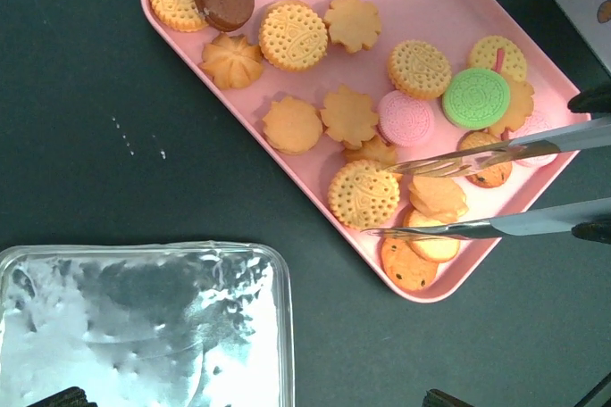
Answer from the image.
(1) Which would be the incorrect pick if the instruction was 'take the one on the left in this view', the pale pink cookie seen at column 405, row 112 or the orange cookie seen at column 292, row 128?
Solution: the pale pink cookie
(2) To bring the pale pink cookie seen at column 405, row 112 into the middle of the view after focusing on the orange cookie seen at column 292, row 128, should I tell the operator to pan left or right?
Solution: right
